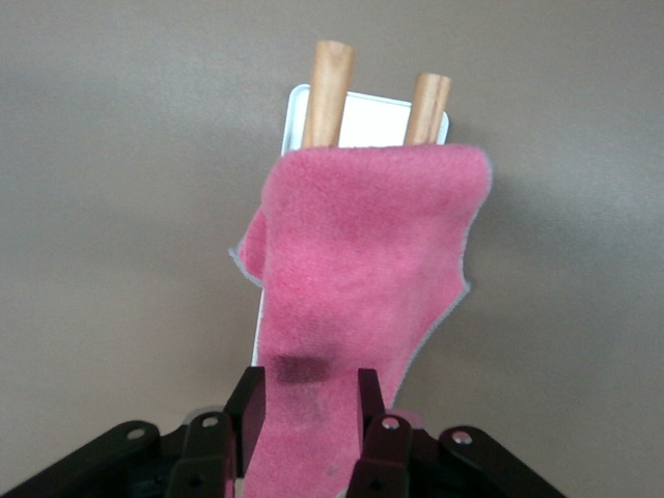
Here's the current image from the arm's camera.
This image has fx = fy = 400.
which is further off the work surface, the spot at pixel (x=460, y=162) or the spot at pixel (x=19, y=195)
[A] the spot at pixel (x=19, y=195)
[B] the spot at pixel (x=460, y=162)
[B]

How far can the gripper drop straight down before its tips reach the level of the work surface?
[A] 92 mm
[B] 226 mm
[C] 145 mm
[C]

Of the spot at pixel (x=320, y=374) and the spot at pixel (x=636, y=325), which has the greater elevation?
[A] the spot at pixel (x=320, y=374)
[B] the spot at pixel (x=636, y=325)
[A]

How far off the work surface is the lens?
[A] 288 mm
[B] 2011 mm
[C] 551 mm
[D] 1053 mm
[A]

